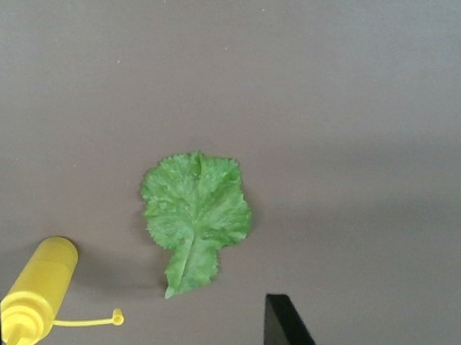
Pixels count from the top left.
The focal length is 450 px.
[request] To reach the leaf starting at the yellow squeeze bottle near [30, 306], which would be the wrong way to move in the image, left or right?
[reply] Left
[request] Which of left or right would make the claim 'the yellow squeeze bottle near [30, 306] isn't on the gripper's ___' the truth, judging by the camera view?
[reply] Right
